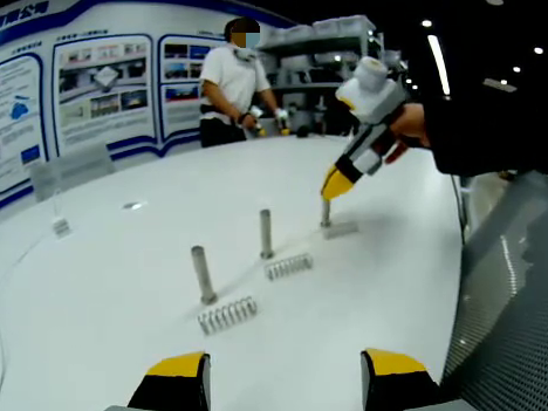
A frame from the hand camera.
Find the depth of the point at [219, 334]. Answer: Around 7.3 in.
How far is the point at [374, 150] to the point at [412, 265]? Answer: I'd say 5.9 in.
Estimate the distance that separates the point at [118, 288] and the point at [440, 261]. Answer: I get 15.9 in.
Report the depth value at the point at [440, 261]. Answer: Somewhere near 10.6 in.
